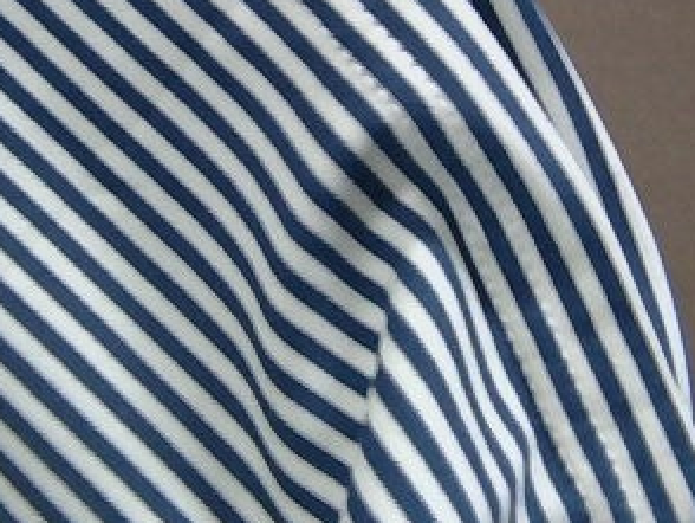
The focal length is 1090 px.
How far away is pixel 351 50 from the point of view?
0.631 ft

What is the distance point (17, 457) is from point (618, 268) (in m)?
0.111

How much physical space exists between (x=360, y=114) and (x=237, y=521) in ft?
0.250

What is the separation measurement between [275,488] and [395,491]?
0.087 ft

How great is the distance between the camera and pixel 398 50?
0.191 m

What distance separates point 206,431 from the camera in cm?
20.1

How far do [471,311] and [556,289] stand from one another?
0.016 metres

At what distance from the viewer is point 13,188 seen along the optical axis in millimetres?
197

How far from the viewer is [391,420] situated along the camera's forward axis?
18.6 centimetres

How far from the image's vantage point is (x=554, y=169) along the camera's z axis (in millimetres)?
193

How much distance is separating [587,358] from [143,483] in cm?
8.2

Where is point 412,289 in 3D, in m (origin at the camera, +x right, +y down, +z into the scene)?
(0.011, 0.005, 0.192)

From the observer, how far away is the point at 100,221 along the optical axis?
7.92 inches

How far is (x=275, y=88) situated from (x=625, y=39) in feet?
0.213

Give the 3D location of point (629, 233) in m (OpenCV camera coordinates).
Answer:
(0.050, -0.005, 0.201)

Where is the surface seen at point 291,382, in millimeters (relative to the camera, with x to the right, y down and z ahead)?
(-10, 21, 197)

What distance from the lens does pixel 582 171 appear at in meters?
0.197

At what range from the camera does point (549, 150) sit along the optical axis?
193mm
